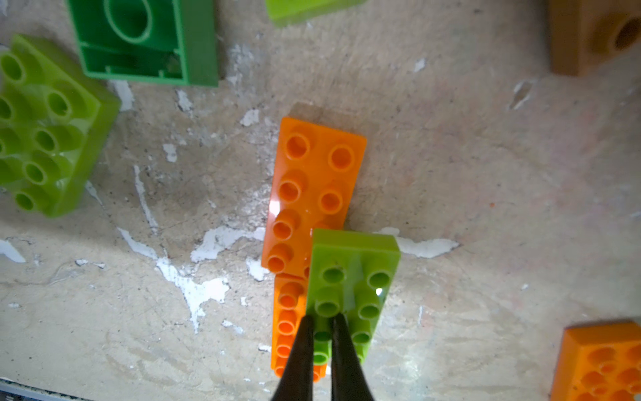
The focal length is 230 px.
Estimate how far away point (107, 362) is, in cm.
15.5
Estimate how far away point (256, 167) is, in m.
0.097
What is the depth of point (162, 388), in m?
0.162
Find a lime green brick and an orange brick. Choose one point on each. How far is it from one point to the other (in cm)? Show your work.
Lime green brick: at (355, 259), depth ≈ 8.1 cm
Orange brick: at (319, 153), depth ≈ 8.3 cm
Difference across the image ≈ 3.8 cm
Depth difference = 8.3 − 8.1 = 0.2 cm
Total distance = √(difference across the image² + depth difference²) = √(3.8² + 0.2²) = 3.8 cm
